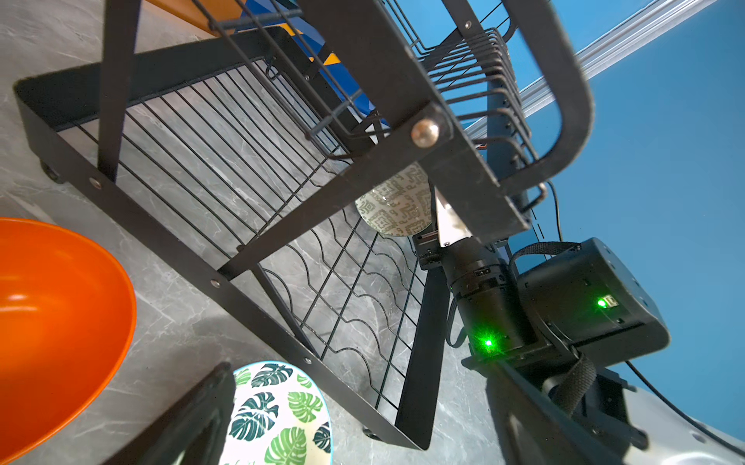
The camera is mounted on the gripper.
To grasp the orange bowl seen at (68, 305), the jaws have to slide left.
Only counting the approach direction, the dish rack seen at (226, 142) is forward of the fingertip plane by 10 in.
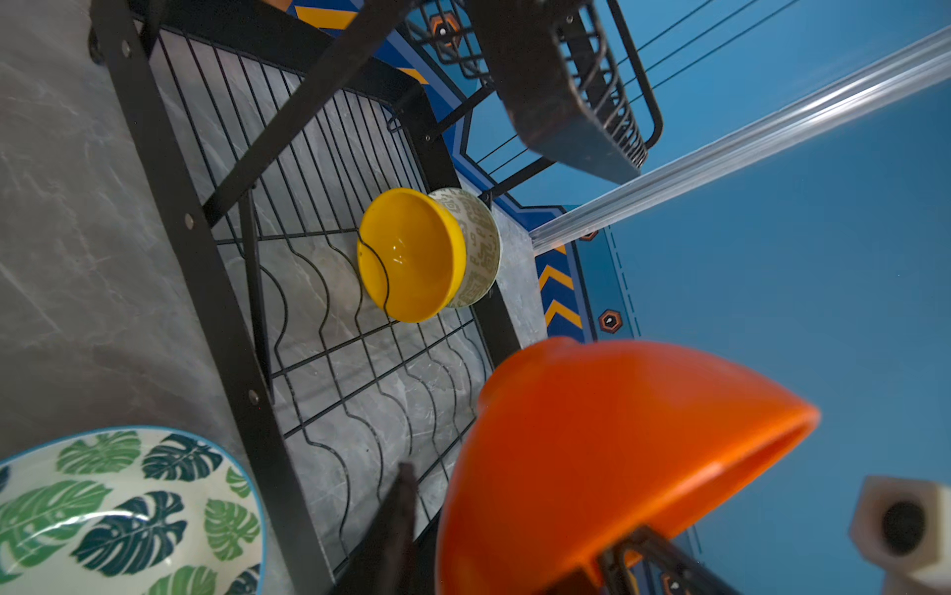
To grasp the dish rack seen at (279, 127), the jaws have to slide left.
Only counting the approach direction, the dish rack seen at (279, 127) is forward of the fingertip plane by 3 in.
